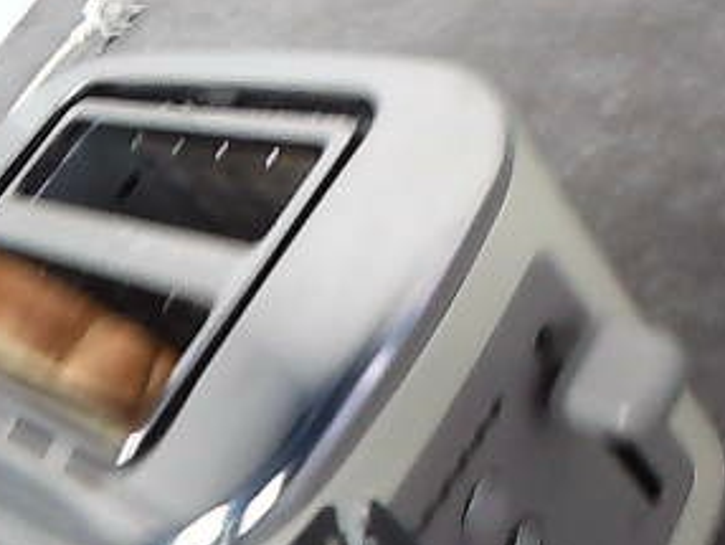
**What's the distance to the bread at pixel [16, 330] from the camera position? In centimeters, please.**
28.4 cm

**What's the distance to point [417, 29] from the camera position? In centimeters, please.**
66.4 cm

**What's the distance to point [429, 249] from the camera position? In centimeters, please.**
25.3 cm

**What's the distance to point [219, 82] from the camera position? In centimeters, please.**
34.2 cm

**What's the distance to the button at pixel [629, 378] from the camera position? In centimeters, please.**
25.7 cm

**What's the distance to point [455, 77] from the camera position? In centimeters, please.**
29.0 cm

